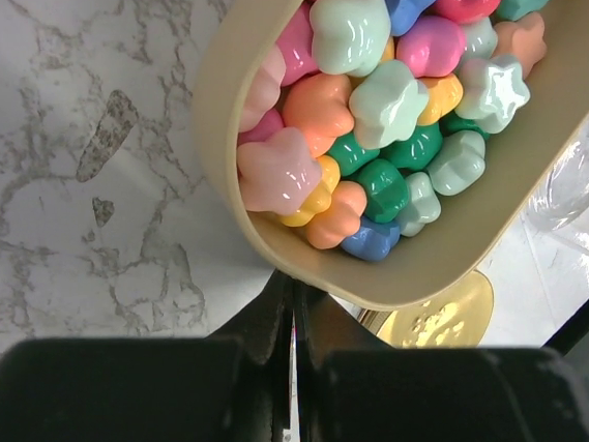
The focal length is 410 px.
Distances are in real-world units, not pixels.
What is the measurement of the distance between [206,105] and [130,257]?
6.1cm

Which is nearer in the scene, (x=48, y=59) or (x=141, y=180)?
(x=48, y=59)

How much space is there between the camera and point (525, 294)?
0.811ft

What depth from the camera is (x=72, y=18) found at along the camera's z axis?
95 mm

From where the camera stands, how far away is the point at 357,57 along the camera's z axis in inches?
3.87

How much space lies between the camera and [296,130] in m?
0.103

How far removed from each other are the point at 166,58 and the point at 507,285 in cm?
21.7

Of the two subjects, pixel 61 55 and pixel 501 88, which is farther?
pixel 501 88

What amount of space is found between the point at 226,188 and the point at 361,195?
5.1 centimetres

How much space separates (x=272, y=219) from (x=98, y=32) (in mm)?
66

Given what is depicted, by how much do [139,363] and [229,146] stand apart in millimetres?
55

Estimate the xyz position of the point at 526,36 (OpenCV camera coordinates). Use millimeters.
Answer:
(76, -61, 131)

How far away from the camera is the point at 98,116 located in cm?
10.7

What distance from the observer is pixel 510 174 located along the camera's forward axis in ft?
0.445

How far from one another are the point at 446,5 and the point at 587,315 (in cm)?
30.5

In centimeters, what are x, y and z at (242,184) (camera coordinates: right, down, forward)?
(-1.3, -0.9, 10.2)

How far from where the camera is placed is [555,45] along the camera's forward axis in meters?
0.140

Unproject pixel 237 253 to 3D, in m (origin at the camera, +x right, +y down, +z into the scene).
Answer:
(-0.020, 0.011, 0.143)

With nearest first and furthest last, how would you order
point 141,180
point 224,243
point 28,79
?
point 28,79
point 141,180
point 224,243

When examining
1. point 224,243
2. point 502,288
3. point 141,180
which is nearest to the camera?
point 141,180

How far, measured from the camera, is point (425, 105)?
11.4 centimetres

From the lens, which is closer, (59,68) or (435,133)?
(59,68)

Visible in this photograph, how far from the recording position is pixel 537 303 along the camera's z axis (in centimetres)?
26.0
